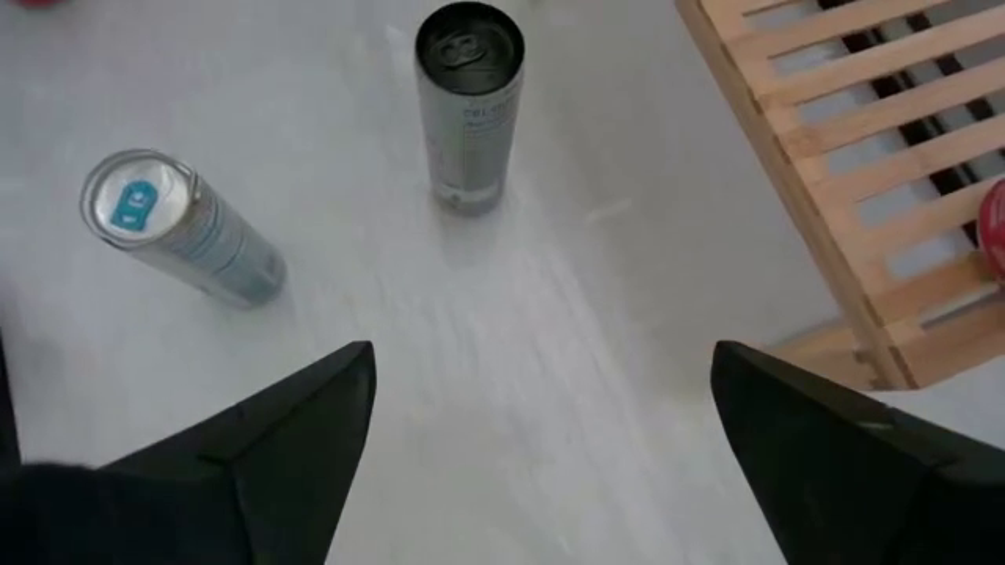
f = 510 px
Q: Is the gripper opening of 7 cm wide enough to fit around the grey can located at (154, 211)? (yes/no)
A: yes
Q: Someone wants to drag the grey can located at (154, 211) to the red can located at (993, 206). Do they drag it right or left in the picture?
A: right
